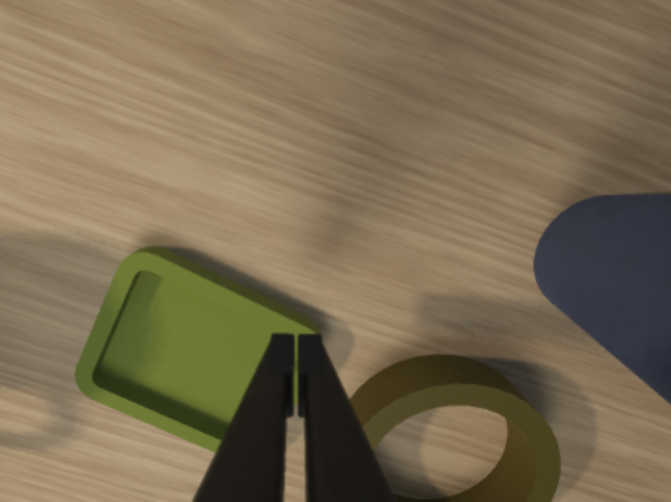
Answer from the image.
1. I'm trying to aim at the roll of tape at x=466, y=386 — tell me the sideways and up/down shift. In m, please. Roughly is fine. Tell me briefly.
Move 0.07m to the right and 0.03m down.
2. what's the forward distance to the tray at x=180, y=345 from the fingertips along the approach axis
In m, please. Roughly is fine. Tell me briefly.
Approximately 0.04m.
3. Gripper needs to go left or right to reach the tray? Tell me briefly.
Hmm, left.
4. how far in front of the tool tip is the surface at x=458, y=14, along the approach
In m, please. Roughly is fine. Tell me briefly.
0.05m from the fingertips.
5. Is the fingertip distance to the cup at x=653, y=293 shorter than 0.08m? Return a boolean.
False
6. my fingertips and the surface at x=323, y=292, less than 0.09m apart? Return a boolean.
True
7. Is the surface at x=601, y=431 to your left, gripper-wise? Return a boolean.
False
